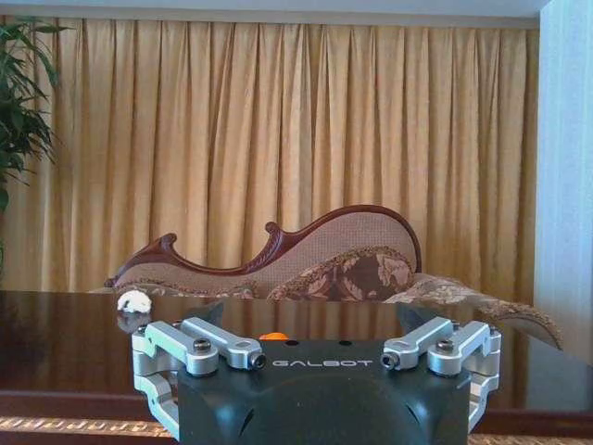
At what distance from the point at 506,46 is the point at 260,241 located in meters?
2.208

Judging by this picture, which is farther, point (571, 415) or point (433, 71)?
point (433, 71)

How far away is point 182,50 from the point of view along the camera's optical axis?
2509 mm

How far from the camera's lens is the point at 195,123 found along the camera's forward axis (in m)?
2.504

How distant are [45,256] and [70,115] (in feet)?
3.250

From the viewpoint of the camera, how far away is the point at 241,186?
250.3 centimetres

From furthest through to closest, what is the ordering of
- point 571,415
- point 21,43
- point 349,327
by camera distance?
point 21,43, point 349,327, point 571,415

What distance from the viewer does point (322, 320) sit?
0.633 metres

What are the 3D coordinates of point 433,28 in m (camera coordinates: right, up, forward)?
(0.990, 1.382, 2.526)

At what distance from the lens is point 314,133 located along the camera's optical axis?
254.3 cm

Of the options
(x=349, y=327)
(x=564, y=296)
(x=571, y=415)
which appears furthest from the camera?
(x=564, y=296)

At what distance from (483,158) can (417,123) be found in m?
0.525

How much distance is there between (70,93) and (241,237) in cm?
155.5

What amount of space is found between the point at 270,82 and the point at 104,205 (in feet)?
4.707

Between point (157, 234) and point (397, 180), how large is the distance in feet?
5.622

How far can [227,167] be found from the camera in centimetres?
253.7

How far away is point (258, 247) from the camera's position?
2.515 metres

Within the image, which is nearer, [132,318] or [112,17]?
[132,318]

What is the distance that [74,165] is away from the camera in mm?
2504

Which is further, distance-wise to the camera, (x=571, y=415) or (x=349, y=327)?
(x=349, y=327)

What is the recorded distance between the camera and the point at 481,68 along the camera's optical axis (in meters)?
2.532

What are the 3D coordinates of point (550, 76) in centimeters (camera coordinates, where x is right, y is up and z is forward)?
(144.5, 83.0, 200.8)

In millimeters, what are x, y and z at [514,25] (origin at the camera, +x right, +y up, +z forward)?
(1535, 1377, 2480)
